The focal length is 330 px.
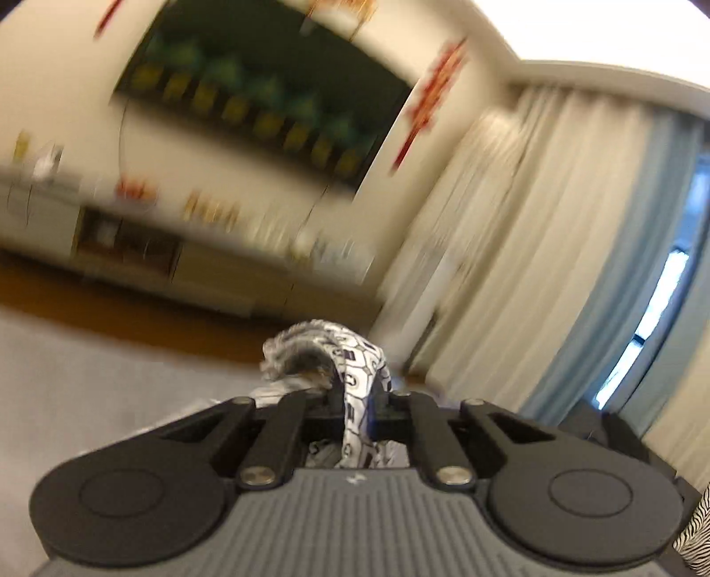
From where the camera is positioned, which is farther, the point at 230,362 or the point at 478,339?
the point at 478,339

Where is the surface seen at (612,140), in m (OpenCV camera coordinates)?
(1.496, -0.937, 1.324)

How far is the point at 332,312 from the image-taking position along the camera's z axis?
183.0 centimetres

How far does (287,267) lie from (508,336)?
4.213ft

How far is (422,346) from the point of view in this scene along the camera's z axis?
2153 millimetres

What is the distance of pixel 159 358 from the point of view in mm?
494

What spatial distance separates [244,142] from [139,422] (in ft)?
5.105

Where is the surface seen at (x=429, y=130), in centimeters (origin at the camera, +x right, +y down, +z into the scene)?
(45.6, -108.3, 187.2)

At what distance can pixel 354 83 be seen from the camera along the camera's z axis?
1.465 meters

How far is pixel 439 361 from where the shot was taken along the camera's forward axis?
210.0 cm

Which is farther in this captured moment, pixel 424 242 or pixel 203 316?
pixel 424 242

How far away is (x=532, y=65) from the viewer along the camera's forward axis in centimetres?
160.8

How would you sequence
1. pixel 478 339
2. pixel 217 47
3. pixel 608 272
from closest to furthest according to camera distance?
pixel 217 47, pixel 608 272, pixel 478 339

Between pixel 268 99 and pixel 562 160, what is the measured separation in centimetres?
171.7

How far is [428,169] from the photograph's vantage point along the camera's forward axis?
204.4 centimetres

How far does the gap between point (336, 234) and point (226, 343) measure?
976mm

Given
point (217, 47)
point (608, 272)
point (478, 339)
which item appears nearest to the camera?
point (217, 47)

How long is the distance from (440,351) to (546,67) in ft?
7.002

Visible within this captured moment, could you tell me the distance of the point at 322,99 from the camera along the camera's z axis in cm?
145.9

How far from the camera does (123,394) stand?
15.15 inches

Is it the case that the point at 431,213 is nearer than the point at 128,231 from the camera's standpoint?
No

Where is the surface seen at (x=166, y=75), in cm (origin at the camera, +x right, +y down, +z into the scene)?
(-89.4, -105.0, 107.3)

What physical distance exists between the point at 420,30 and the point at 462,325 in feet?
6.151
